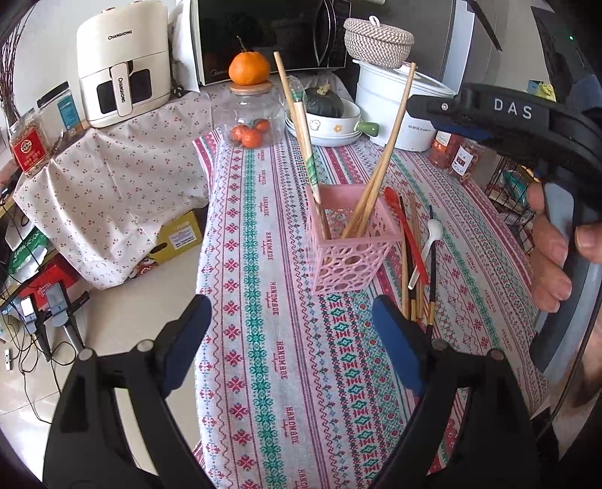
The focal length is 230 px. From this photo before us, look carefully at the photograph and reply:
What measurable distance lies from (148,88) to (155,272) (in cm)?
49.9

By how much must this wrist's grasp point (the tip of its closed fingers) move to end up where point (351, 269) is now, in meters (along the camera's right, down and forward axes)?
(0.059, -0.003, 0.088)

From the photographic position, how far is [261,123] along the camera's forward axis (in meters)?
0.434

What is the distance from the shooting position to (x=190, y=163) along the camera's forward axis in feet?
1.803

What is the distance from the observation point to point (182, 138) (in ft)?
1.603

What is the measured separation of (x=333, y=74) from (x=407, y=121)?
0.391m

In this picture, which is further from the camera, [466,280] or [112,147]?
[112,147]

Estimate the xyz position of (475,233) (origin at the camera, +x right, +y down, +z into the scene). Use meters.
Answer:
(0.335, -0.006, 0.322)

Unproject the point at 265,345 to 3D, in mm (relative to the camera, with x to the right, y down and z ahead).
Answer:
(-26, 110, 215)

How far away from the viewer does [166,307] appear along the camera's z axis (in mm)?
534

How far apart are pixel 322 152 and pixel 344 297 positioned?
30.0 centimetres

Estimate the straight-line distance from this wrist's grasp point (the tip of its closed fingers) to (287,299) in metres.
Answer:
0.124

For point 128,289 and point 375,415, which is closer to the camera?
point 375,415

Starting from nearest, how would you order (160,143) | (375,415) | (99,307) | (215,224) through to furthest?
(375,415), (215,224), (160,143), (99,307)

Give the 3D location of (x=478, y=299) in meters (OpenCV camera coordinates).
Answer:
(0.269, 0.090, 0.241)

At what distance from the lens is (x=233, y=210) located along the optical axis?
12.81 inches

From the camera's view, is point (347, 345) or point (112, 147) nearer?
point (347, 345)

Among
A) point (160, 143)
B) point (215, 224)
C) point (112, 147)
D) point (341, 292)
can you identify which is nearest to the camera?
point (341, 292)

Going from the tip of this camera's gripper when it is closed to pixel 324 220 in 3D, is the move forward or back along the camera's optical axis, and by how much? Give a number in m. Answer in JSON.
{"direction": "forward", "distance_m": 0.090}

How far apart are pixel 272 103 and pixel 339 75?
0.421 meters

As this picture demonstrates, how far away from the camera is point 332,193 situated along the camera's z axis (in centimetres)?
22.7

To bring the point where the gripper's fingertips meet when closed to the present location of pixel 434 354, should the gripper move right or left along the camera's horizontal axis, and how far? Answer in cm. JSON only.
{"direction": "right", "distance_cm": 5.4}

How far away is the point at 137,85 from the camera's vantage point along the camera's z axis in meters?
0.335

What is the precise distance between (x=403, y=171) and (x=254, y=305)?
1.246 ft

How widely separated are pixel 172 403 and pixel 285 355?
444mm

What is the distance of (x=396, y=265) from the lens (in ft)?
0.919

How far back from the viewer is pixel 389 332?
0.307 feet
